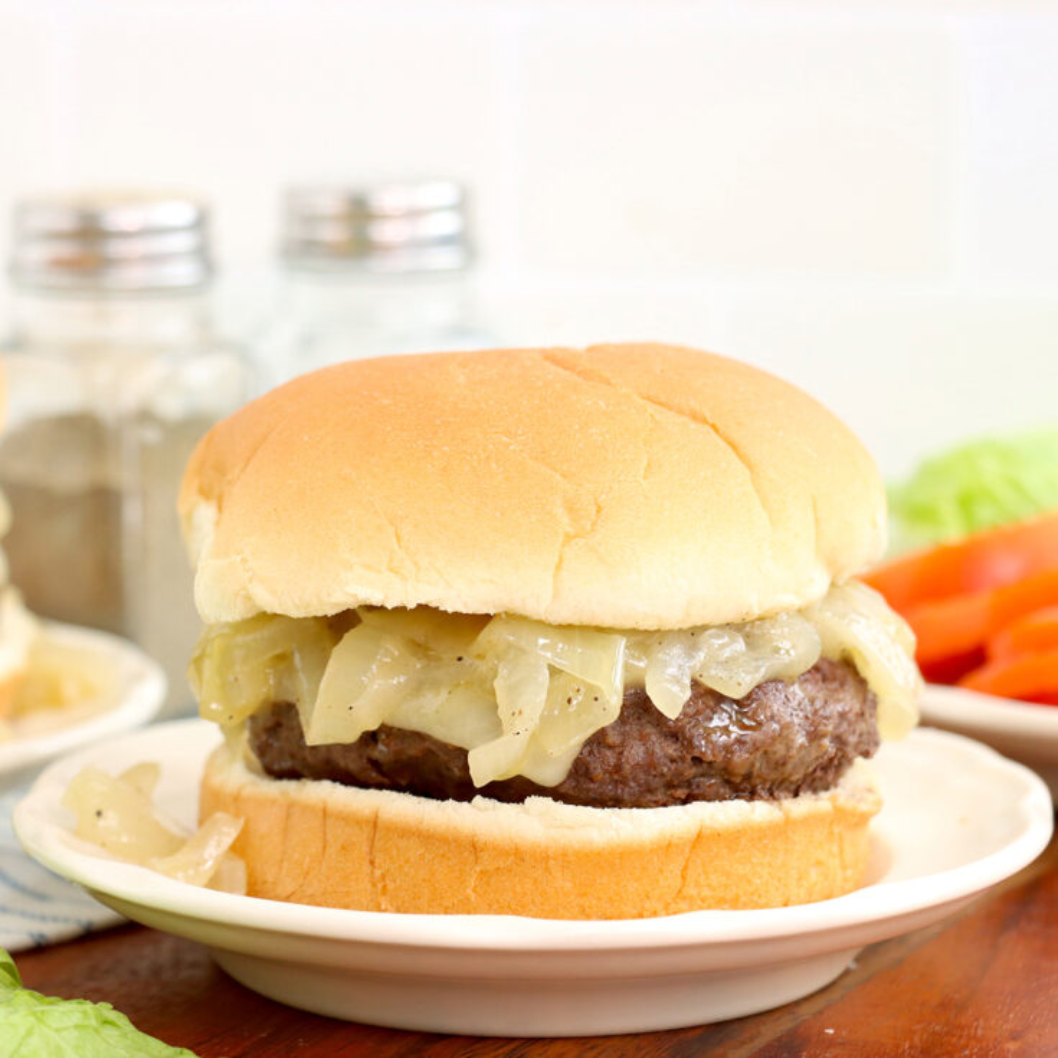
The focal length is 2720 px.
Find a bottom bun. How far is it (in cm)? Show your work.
Pixel: (534, 849)
Edge pixels: (200, 815), (862, 861)
Span in the image = sqrt((862 - 200)^2 + (861 - 815)^2) = 664 px
Real span: about 9.6 cm
Depth = focal length * real span / span in the image = 2720 * 9.6 / 664 = 39.3 cm
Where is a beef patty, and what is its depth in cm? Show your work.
Pixel: (621, 750)
Edge pixels: (267, 767), (875, 733)
Span in the image = sqrt((875 - 267)^2 + (767 - 733)^2) = 609 px
Real span: about 8.9 cm
Depth = focal length * real span / span in the image = 2720 * 8.9 / 609 = 39.8 cm
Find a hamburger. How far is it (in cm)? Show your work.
Pixel: (543, 632)
Edge pixels: (197, 603), (911, 661)
Span in the image = sqrt((911 - 197)^2 + (661 - 603)^2) = 716 px
Real span: about 10.4 cm
Depth = focal length * real span / span in the image = 2720 * 10.4 / 716 = 39.5 cm
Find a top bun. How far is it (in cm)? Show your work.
Pixel: (531, 488)
Edge pixels: (180, 500), (883, 488)
Span in the image = sqrt((883 - 180)^2 + (500 - 488)^2) = 703 px
Real span: about 10.2 cm
Depth = focal length * real span / span in the image = 2720 * 10.2 / 703 = 39.5 cm
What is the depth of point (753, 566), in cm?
39.0
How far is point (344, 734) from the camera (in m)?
0.394
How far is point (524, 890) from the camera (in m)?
0.389
